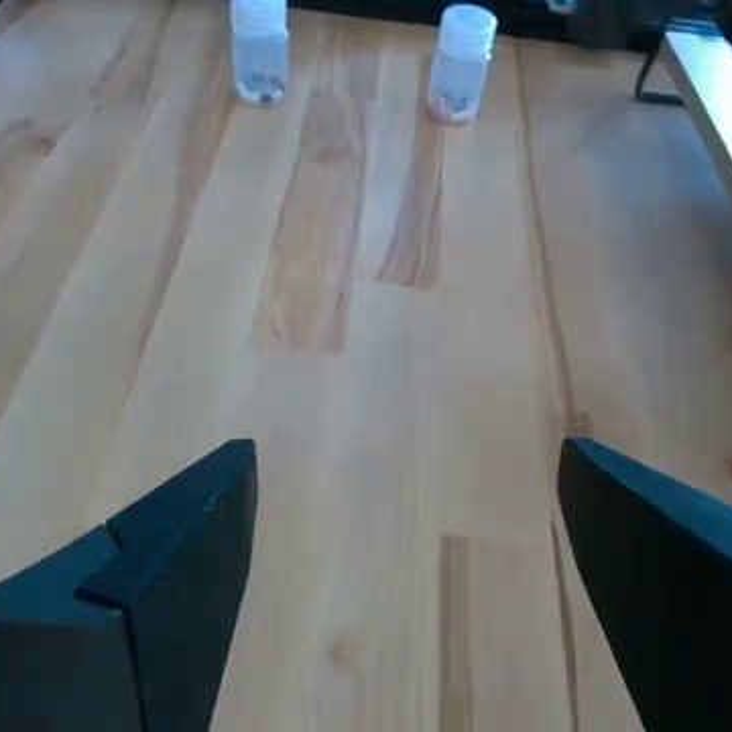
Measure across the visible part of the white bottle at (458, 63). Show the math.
Actual size ~ 3.3 cm
Edges: (433, 58), (487, 69)
Size in pixels = sqrt((487 - 433)**2 + (69 - 58)**2) = 55 px
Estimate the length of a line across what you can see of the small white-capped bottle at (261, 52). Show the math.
Actual size ~ 3.3 cm
Edges: (232, 52), (287, 52)
Size in pixels = 287 - 232 = 55 px
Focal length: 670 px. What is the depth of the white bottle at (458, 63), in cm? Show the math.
Distance = focal length * actual size / size in pixels = 670 * 3.3 / 55 = 40.2 cm
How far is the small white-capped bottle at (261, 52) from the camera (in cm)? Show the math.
Distance = focal length * actual size / size in pixels = 670 * 3.3 / 55 = 40.2 cm
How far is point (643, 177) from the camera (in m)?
0.401
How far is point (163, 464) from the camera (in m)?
0.256
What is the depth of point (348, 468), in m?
0.262
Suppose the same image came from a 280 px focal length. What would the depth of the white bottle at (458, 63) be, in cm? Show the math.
Distance = focal length * actual size / size in pixels = 280 * 3.3 / 55 = 16.8 cm
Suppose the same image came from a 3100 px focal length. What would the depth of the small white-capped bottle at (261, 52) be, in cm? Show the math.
Distance = focal length * actual size / size in pixels = 3100 * 3.3 / 55 = 186.0 cm
